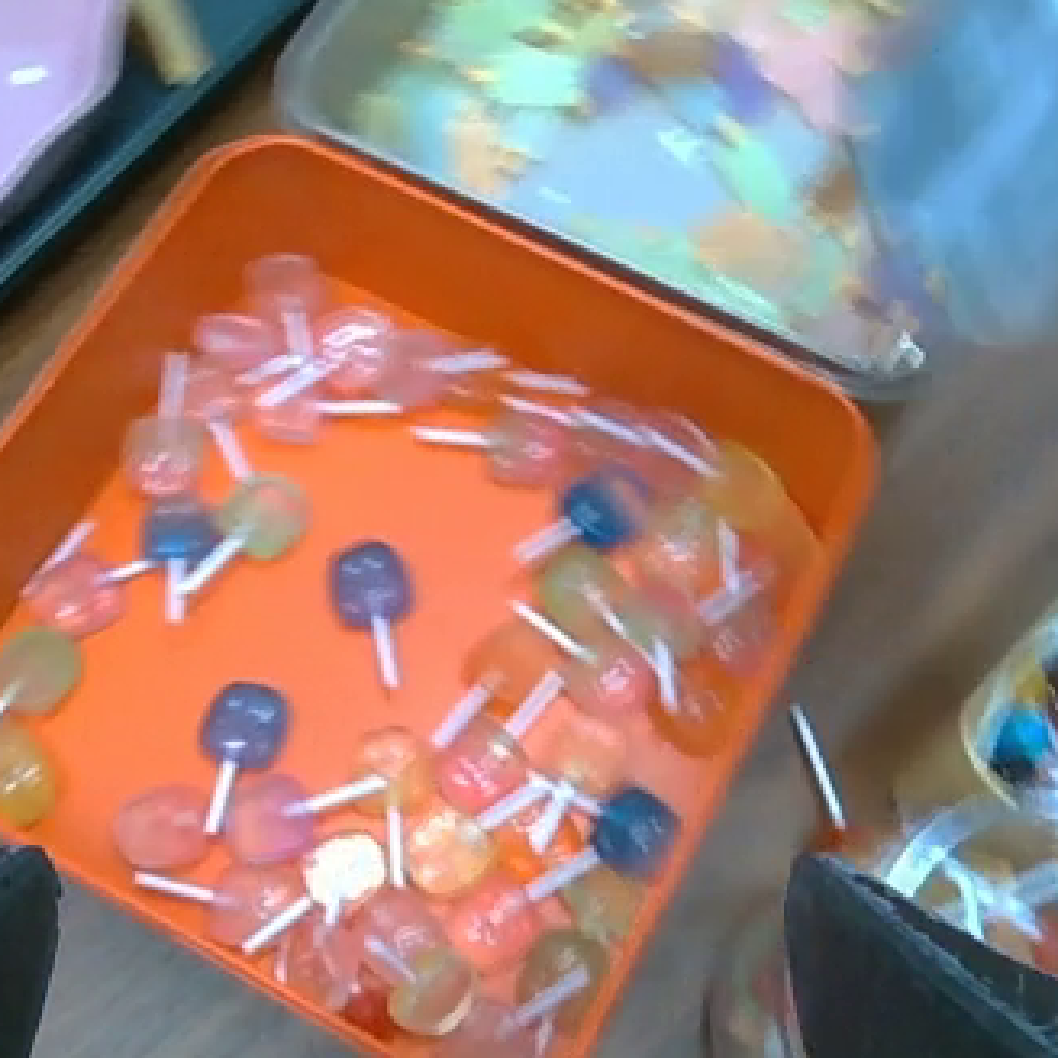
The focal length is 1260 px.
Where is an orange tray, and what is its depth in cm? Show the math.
Pixel: (408, 253)
Edges: (170, 935), (530, 246)
Apparent span = √((530 − 170)² + (935 − 246)²) = 777 px
Actual span ≈ 19.2 cm
Distance = focal length × actual span / apparent span = 1260 × 19.2 / 777 = 31.1 cm
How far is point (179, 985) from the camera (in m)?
0.306
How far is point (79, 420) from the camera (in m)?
0.318
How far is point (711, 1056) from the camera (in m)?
0.302
